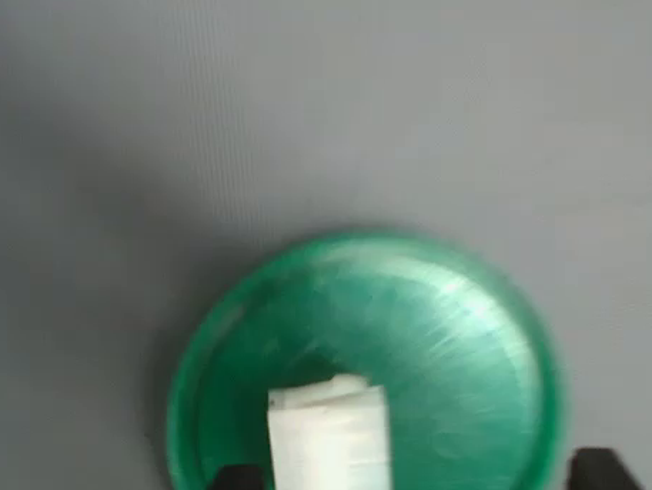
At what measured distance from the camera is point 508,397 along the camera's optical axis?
192 millimetres

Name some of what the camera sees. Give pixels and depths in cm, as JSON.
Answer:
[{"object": "lid", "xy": [465, 350], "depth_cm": 18.9}, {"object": "terminal", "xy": [330, 447], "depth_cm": 18.1}]

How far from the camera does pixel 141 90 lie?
16.7cm

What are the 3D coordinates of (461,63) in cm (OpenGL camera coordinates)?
(2.7, 3.6, -17.1)

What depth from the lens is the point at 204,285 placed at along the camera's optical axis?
0.18 m

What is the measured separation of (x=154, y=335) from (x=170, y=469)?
0.03m

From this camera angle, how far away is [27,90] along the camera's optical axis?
6.52 inches

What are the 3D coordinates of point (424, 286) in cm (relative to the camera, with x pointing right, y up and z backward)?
(2.1, -0.9, -18.4)

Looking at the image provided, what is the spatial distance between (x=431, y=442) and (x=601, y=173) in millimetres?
69

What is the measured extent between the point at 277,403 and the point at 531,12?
3.70 inches

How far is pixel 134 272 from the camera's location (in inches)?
6.93

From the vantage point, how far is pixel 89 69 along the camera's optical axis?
0.17 meters

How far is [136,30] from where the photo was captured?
165 millimetres

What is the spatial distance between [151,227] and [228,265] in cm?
1.7

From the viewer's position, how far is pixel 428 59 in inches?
6.72
